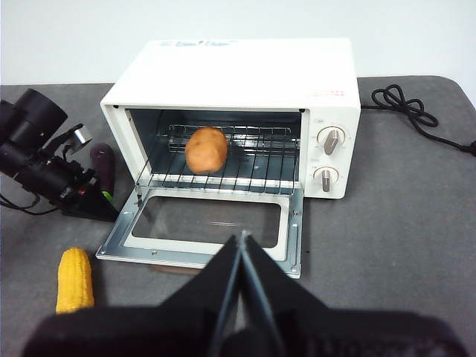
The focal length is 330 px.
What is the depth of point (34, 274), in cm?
51.6
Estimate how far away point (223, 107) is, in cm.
45.4
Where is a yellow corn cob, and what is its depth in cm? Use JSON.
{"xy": [75, 284], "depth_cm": 45.9}
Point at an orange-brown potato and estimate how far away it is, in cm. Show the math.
Location: (207, 146)
Endpoints: (185, 150), (227, 150)
Size in the image = 227 - 185 = 42 px
Actual size ≈ 6.4 cm
Distance = focal length * actual size / size in the image = 330 * 6.4 / 42 = 50.3 cm
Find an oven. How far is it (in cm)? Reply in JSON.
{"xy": [281, 97], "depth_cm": 45.2}
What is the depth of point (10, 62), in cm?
91.2
